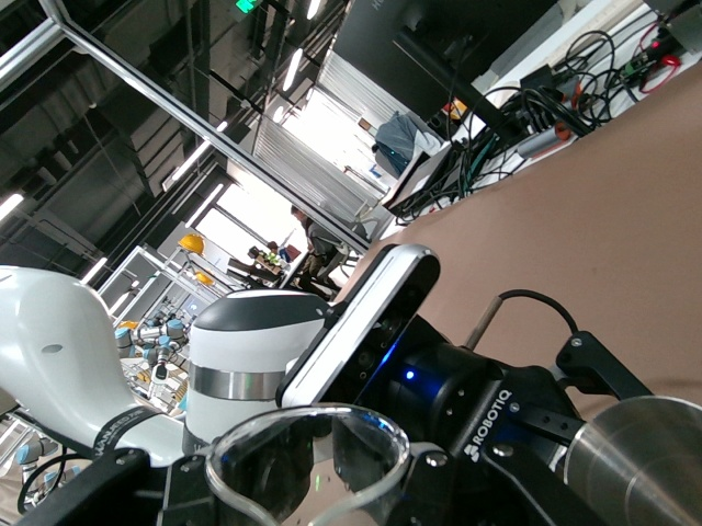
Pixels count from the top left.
Let me know the depth of the steel cup. In m, please. A rough figure will do.
Answer: 0.14
how about point (123,391), is it farther than 0.6 m from the camera
Answer: No
